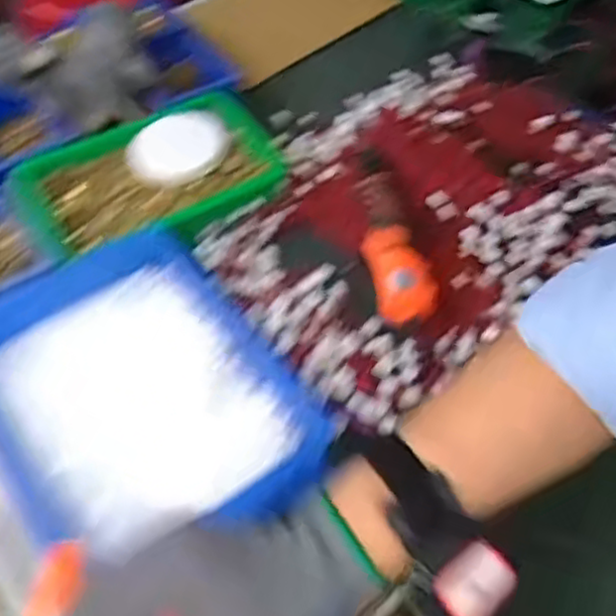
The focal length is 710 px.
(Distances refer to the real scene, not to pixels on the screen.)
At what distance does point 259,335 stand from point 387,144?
0.33m

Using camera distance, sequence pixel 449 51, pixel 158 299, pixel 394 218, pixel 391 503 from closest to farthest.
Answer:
1. pixel 391 503
2. pixel 158 299
3. pixel 394 218
4. pixel 449 51

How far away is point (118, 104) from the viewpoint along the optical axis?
0.83 m

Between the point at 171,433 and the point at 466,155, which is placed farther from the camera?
the point at 466,155

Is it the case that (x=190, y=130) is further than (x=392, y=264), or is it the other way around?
(x=190, y=130)

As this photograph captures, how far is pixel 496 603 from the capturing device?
14.61 inches

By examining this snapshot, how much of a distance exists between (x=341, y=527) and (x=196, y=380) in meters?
0.27

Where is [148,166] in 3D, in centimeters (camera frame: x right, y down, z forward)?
(-23.1, -20.8, 105.5)

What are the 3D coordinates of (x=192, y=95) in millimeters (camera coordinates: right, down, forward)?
(-131, -244, 817)

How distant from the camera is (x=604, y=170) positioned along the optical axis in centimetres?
77.8

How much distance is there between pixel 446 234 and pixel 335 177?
154 mm

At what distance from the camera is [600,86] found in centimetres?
93.6

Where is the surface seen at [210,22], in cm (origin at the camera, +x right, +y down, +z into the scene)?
(-18.8, -55.3, 136.0)

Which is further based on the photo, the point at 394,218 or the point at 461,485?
the point at 394,218

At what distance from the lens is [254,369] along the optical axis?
1.999 feet

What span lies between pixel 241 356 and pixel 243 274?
136 millimetres

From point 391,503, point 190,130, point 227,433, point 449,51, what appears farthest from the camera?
point 190,130

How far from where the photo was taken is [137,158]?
1.04 m

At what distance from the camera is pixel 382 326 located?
70.0cm

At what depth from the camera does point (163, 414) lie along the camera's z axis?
1.947 ft

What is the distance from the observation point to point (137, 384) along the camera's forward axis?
0.61m

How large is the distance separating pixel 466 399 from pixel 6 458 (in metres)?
0.38

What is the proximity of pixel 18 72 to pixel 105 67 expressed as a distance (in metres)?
0.10
